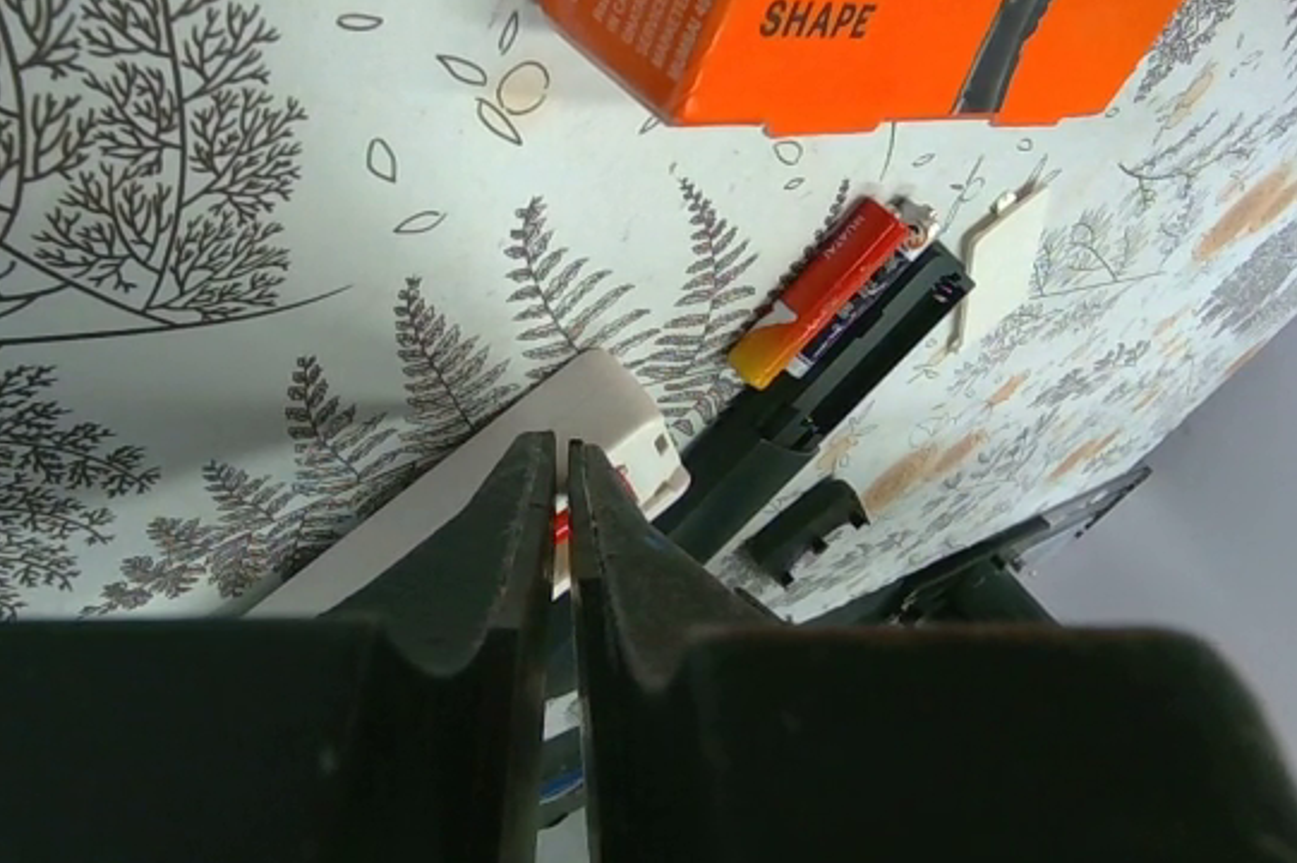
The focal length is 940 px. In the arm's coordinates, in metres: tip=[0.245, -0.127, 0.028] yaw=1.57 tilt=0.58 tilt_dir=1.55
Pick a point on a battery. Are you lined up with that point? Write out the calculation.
Battery: pixel (871, 231)
Spot straight below the gripper: (512, 397)
Gap right in the image: about 0.076 m
Gap up in the image: about 0.003 m
Image right, in the arm's axes = (cos(yaw), sin(yaw)) = (cos(1.57), sin(1.57)) = (0.001, 1.000)
Image up, in the arm's axes = (-sin(yaw), cos(yaw)) = (-1.000, 0.001)
Move = gap right * image right + gap up * image up = 0.076 * (0.001, 1.000) + 0.003 * (-1.000, 0.001) = (-0.003, 0.076) m
Target = tip + move = (0.245, -0.127) + (-0.003, 0.076) = (0.242, -0.051) m
Distance to move = sqrt((-0.003)^2 + 0.076^2) = 0.076 m
Lined up (within 0.02 m)? 0.076 >= 0.02, so no
